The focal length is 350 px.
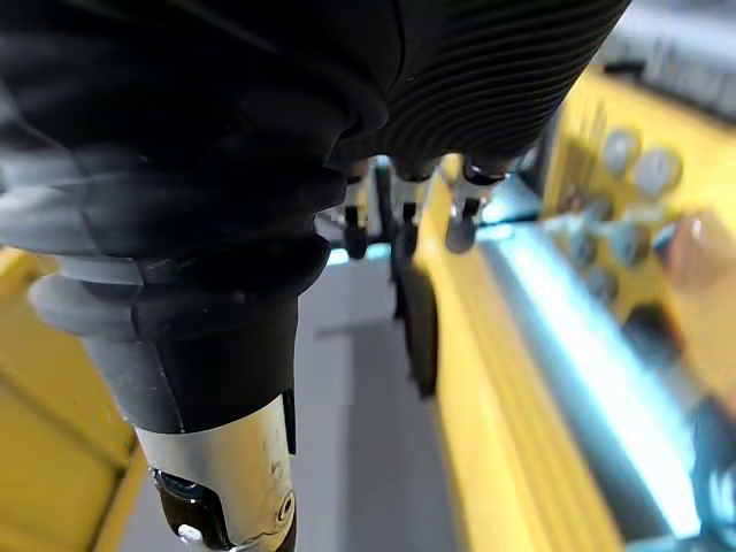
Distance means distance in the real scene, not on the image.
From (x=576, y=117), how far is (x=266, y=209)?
969 mm

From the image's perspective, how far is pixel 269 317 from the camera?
0.229ft

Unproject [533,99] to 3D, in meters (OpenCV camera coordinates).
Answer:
(0.038, -0.041, 0.075)

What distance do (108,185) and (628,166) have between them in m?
0.851

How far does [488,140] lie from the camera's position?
0.272 feet

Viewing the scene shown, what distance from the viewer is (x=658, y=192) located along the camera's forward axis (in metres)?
0.598

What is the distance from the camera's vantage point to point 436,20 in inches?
2.17

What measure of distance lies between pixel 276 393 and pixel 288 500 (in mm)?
35

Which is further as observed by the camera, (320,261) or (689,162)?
(689,162)

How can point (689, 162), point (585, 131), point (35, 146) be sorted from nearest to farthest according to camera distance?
point (35, 146), point (689, 162), point (585, 131)

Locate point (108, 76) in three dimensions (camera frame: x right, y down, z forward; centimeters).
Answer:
(-3.1, -2.6, 4.2)

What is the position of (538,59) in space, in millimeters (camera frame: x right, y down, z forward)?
(34, -44, 66)

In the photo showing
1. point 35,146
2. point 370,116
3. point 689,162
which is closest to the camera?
point 35,146

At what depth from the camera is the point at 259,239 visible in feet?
0.201

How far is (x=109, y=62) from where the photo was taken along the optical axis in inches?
1.64

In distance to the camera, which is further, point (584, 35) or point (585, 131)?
point (585, 131)

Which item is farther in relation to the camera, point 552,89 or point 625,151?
point 625,151

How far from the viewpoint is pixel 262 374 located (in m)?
0.077

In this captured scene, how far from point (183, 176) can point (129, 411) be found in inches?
2.10

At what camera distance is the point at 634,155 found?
641 mm

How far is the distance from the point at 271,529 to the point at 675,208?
75.4cm

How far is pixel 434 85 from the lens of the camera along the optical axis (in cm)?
6.9

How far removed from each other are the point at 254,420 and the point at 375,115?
7.2 centimetres
